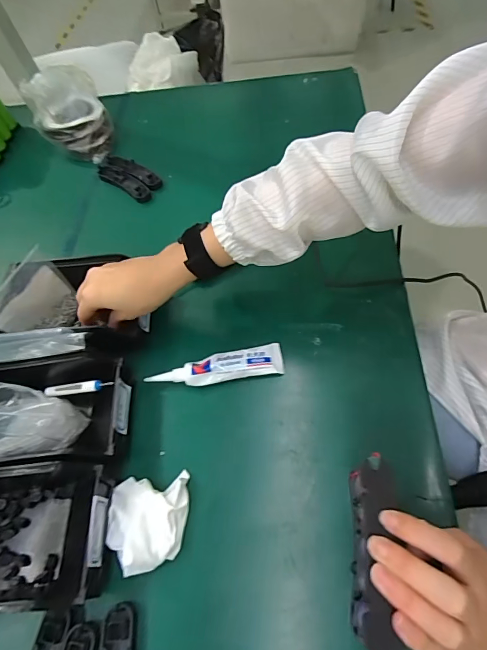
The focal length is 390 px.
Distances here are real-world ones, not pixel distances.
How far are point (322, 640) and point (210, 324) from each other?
0.307m

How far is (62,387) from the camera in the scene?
450mm

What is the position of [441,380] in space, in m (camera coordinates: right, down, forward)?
(0.227, 0.061, 0.454)

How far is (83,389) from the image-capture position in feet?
1.443

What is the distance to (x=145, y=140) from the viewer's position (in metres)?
0.718

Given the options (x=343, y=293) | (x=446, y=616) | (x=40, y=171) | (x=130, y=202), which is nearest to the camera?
(x=446, y=616)

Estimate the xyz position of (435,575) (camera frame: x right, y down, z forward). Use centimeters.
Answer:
(11.6, 14.8, 25.1)

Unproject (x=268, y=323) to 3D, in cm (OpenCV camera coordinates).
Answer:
(3.1, -0.5, 48.0)

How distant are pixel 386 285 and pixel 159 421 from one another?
0.308 meters

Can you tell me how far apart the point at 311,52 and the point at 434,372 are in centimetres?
265.3

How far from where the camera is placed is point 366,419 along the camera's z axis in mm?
420

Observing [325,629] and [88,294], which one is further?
[88,294]

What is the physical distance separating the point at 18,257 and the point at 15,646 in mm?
597

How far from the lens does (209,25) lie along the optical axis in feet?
3.093

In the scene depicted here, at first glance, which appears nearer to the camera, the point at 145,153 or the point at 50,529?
the point at 50,529

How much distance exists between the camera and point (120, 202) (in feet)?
2.052

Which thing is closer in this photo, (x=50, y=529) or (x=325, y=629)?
(x=325, y=629)

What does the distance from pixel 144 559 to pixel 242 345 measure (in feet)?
0.731

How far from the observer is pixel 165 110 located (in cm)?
76.2

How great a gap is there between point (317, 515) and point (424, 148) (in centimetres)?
33.0

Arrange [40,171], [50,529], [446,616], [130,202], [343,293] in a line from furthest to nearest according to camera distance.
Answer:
[40,171] → [130,202] → [343,293] → [50,529] → [446,616]

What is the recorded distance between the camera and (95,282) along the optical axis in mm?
422

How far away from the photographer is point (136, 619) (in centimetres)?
36.9
